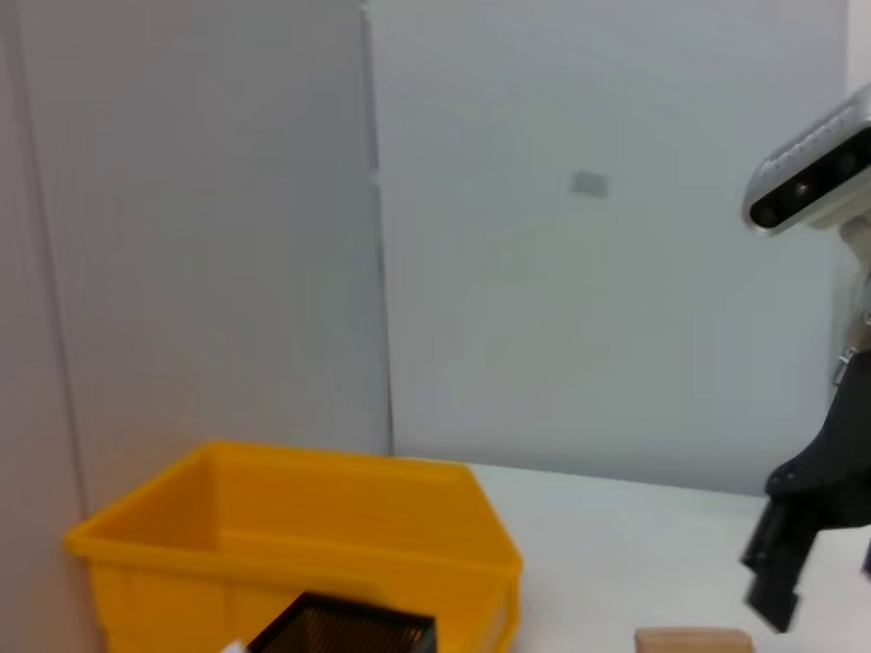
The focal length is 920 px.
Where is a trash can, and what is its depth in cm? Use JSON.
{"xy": [305, 547], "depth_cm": 60.5}
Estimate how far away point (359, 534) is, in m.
0.592
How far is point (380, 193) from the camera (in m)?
0.855
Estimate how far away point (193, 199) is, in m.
0.598
